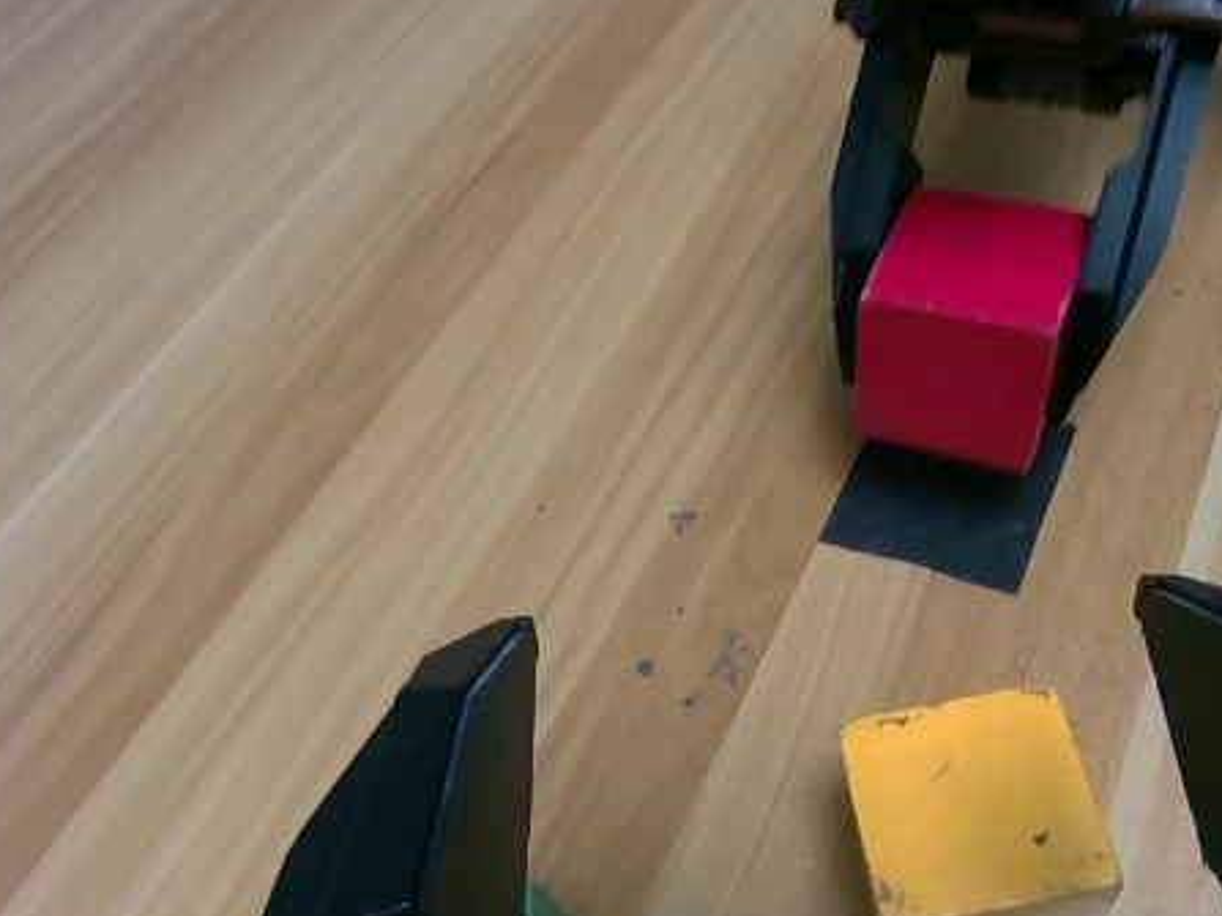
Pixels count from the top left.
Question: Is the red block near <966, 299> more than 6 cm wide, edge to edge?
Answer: no

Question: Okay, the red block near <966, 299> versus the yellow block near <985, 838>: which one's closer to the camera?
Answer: The yellow block is closer.

